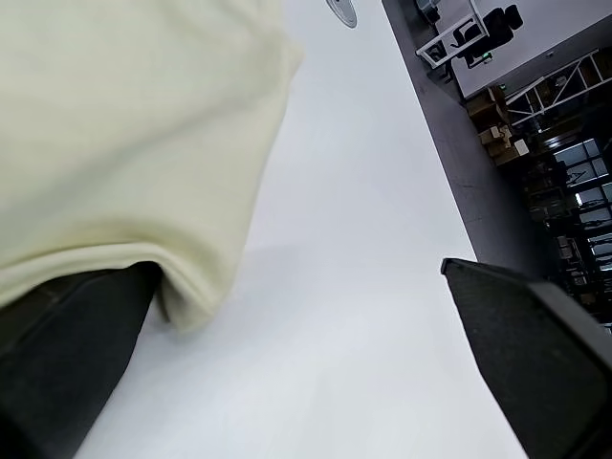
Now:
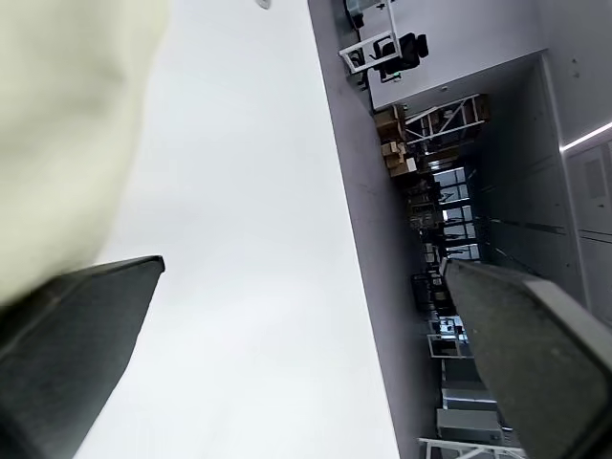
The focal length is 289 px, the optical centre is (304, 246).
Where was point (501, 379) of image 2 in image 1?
on the gripper
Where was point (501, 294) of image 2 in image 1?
on the gripper
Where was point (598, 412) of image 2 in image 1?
on the gripper
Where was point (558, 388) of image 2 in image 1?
on the gripper
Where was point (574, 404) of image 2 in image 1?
on the gripper
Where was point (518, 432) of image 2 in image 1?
on the gripper
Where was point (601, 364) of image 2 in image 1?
on the gripper
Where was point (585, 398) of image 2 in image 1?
on the gripper
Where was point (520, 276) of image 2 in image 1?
on the gripper
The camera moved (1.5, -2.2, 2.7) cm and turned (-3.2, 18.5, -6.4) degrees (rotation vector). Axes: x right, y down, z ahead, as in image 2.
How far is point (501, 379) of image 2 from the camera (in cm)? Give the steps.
Same point in image 1: it moves with the camera, so can't triangulate
Depth: about 6.8 cm
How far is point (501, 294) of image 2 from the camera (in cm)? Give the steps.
Same point in image 1: it moves with the camera, so can't triangulate
Depth: about 6.6 cm
